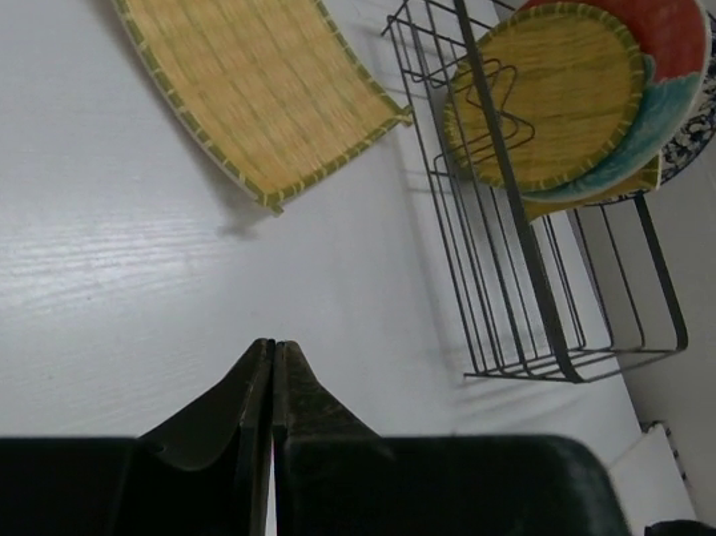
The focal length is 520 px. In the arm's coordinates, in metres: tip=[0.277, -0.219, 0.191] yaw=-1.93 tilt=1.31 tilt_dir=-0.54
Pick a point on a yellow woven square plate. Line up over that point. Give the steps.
Yellow woven square plate: at (241, 45)
Spot straight below the gripper: (102, 416)
Offset right in the image ≈ 0.068 m
Offset up in the image ≈ 0.294 m
Image right, in the arm's axes = (cos(yaw), sin(yaw)) = (cos(-1.93), sin(-1.93)) = (-0.352, -0.936)
Image up, in the arm's axes = (-sin(yaw), cos(yaw)) = (0.936, -0.352)
Move = offset right * image right + offset up * image up = 0.068 * (-0.352, -0.936) + 0.294 * (0.936, -0.352) = (0.251, -0.167) m
Goal = tip + move = (0.277, -0.219) + (0.251, -0.167) = (0.528, -0.386) m
Length of the move = sqrt(0.251^2 + (-0.167)^2) = 0.301 m
Already lined up (within 0.02 m)? 0.301 >= 0.02, so no
